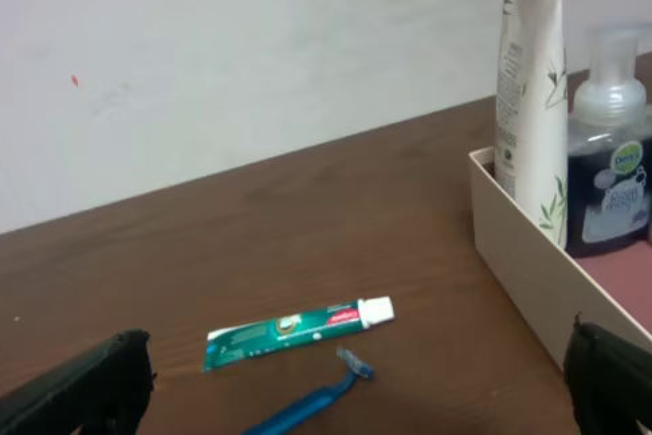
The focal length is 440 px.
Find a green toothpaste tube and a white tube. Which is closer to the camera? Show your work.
Green toothpaste tube: pixel (236, 343), depth ≈ 32.2 cm
White tube: pixel (531, 58), depth ≈ 23.4 cm
Comparison: 23.4 < 32.2
Answer: white tube
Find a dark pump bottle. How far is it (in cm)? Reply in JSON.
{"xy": [616, 130], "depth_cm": 28.2}
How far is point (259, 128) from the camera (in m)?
0.594
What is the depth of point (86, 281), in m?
0.448
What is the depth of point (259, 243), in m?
0.444
